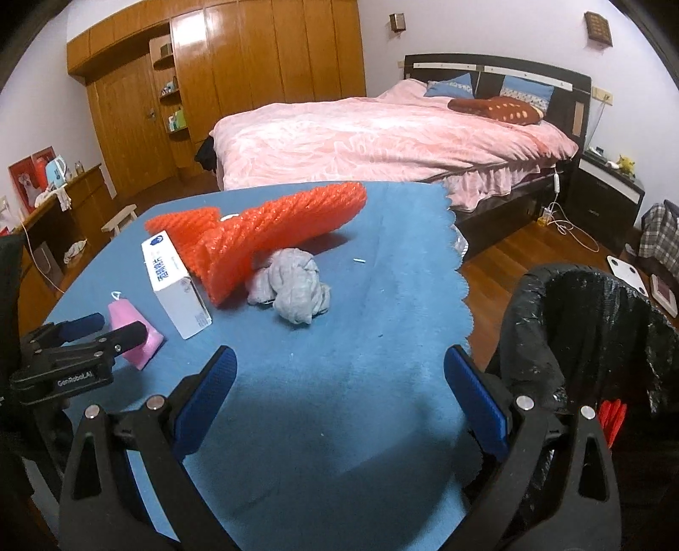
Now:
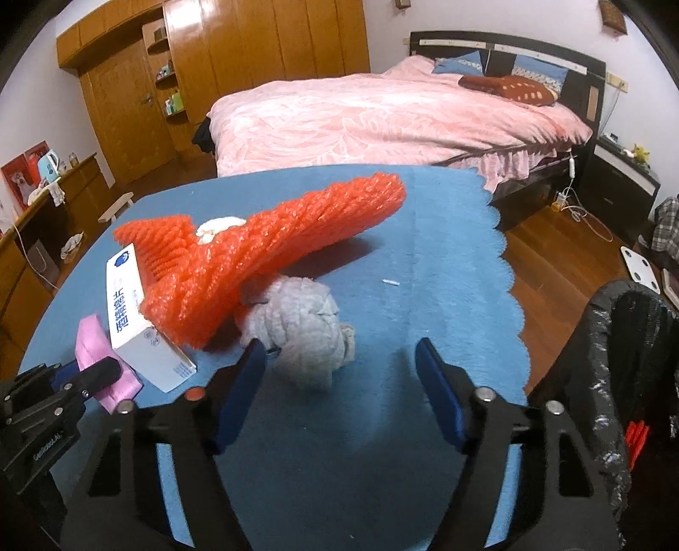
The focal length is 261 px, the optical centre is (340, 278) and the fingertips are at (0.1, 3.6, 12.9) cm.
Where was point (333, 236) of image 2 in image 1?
[317, 223]
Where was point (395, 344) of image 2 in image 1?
[359, 299]
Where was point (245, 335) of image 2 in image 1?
[253, 291]
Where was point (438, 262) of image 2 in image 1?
[397, 247]
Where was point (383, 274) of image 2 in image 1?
[354, 255]
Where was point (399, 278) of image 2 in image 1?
[365, 258]
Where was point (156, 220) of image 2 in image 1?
[189, 211]
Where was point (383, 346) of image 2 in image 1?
[351, 301]
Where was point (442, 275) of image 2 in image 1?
[398, 255]
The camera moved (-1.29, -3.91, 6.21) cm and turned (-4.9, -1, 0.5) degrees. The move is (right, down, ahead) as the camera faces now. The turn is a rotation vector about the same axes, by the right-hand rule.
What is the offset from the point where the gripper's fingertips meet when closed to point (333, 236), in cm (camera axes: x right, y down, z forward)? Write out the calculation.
Same point in image 1: (317, 223)
Lens distortion: small
Corrected for the turn = (317, 223) rotated by (4.9, 1, -0.5) degrees = (321, 199)
Disparity in y = 199 - 236 = -37 px
Pixels from centre = 199 - 278 = -79 px
Depth = (focal length × move down - pixels from centre × move ahead) / disparity = (261 × (-3.91) - (-79) × 6.21) / (-37) = (-1020.51 - (-490.59)) / (-37) = -529.92 / (-37) = 14.3 cm
Right of the camera = (x - centre x) × depth / focal length = (333 - 340) × 14.3 / 261 = -0.4 cm
Down from the camera = (y - centre y) × depth / focal length = (236 - 278) × 14.3 / 261 = -2.3 cm
From the fingertips = (right, down, depth) - fingertips = (-0.4, -2.3, 14.3) - (0.1, 3.6, 12.9) = (-0.5, -5.9, 1.4) cm
Would closing now pinch that exact spot? no
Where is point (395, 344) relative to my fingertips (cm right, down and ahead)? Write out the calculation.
Same point in image 1: (359, 299)
Lens distortion: small
Corrected for the turn = (359, 299) rotated by (4.9, 1, -0.5) degrees = (364, 276)
Disparity in y = 276 - 344 = -68 px
Pixels from centre = 276 - 278 = -2 px
Depth = (focal length × move down - pixels from centre × move ahead) / disparity = (261 × (-3.91) - (-2) × 6.21) / (-68) = (-1020.51 - (-12.42)) / (-68) = -1008.09 / (-68) = 14.8 cm
Right of the camera ≈ 3.3 cm
Down from the camera ≈ 3.9 cm
From the fingertips = (right, down, depth) - fingertips = (3.3, 3.9, 14.8) - (0.1, 3.6, 12.9) = (3.2, 0.3, 1.9) cm
Would closing now pinch that exact spot? no
